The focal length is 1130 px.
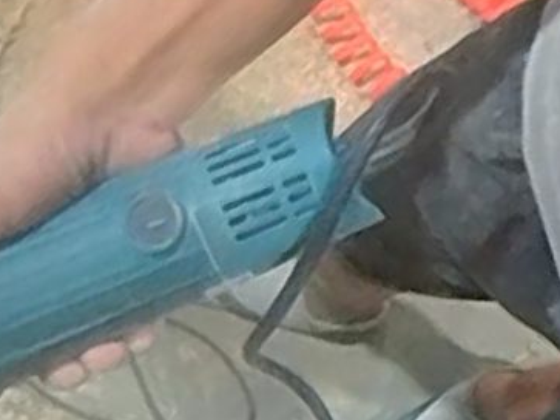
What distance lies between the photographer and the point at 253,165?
0.420m

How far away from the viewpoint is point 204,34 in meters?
0.428

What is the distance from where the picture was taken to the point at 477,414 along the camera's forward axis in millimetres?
1287

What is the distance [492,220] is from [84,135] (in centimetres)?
24.4

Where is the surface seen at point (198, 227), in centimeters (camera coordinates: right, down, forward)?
(-3.0, 0.7, 41.8)

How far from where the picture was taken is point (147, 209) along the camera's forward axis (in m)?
0.420

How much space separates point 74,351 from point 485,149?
0.772 ft

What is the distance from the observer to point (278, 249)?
1.399 feet

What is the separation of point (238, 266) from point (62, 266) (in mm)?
66

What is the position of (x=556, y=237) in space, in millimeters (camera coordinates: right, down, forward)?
(127, 12, 524)

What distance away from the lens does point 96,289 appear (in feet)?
1.385

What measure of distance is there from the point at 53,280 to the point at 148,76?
0.084 m

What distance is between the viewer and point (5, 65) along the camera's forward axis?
4.901 feet

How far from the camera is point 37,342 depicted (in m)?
0.428

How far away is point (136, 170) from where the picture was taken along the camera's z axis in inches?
17.17

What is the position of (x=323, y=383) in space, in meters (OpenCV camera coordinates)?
(0.052, 0.208, 1.354)
